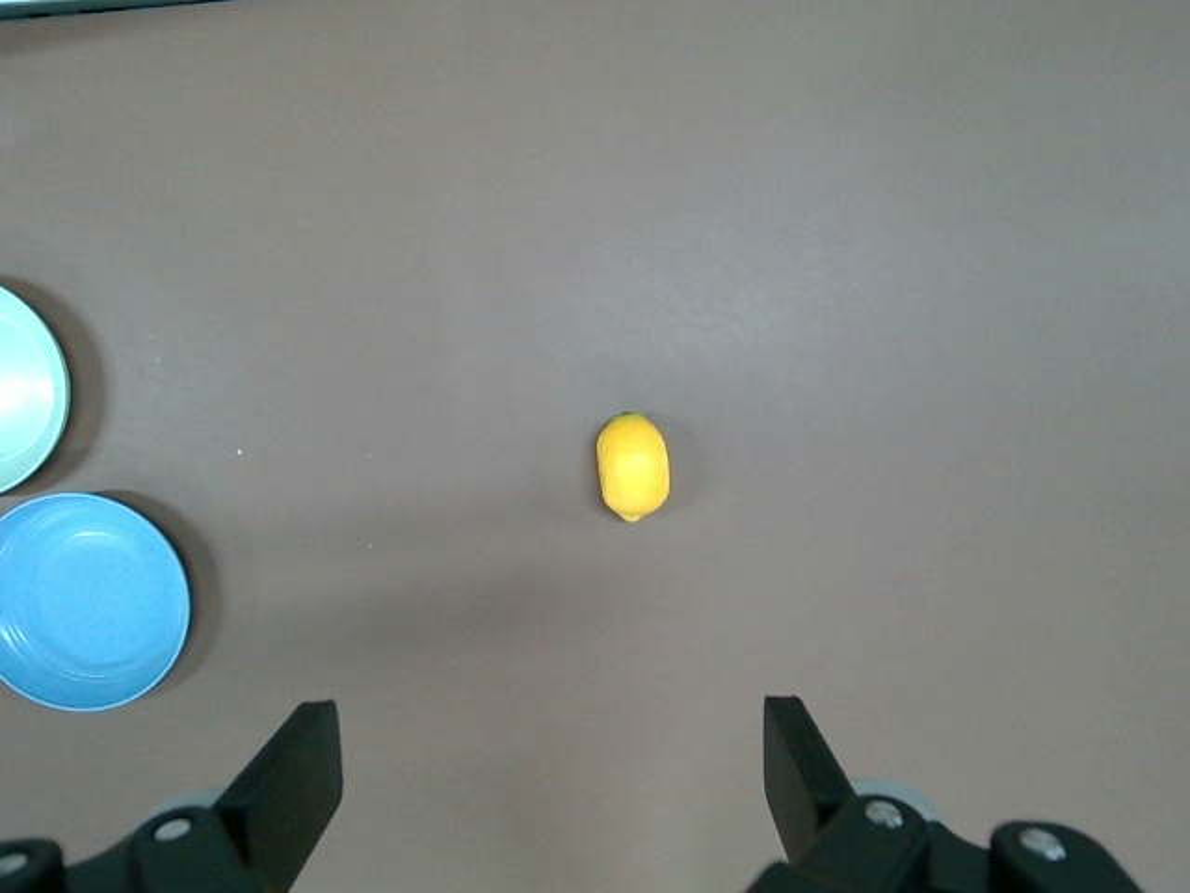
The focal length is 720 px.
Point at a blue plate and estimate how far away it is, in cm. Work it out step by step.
Location: (84, 601)
Opposite edges: (96, 495), (96, 709)
Span in pixels = 709 - 495 = 214 px
True span ≈ 19.3 cm
Depth = focal length * true span / span in pixels = 720 * 19.3 / 214 = 64.9 cm
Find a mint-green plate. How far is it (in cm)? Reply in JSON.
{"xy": [17, 391], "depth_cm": 63.5}
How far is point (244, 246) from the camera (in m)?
0.63
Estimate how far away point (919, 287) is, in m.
0.62
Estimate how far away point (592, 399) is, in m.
0.64
